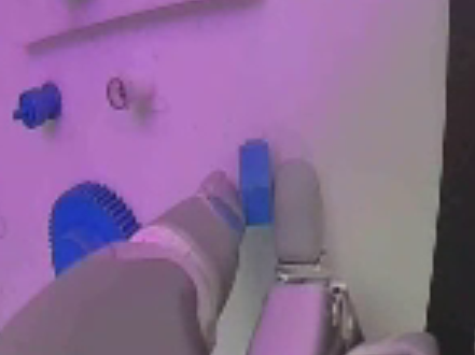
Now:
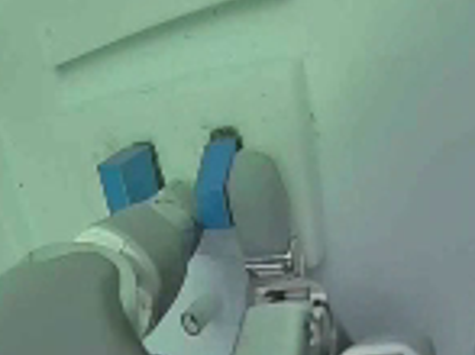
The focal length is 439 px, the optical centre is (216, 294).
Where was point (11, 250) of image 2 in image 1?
out of view
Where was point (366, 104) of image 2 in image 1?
out of view
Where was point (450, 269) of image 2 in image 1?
out of view
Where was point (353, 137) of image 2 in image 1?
out of view
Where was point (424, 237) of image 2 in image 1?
out of view
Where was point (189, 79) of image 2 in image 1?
out of view
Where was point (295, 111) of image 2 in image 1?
out of view
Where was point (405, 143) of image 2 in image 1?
out of view
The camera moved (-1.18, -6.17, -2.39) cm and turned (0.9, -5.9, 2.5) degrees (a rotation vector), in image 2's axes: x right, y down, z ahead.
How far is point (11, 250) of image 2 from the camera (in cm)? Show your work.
Same point in image 1: out of view, so can't triangulate
Depth ≈ 25.0 cm
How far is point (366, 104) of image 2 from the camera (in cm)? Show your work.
Same point in image 1: out of view, so can't triangulate
Depth ≈ 11.0 cm
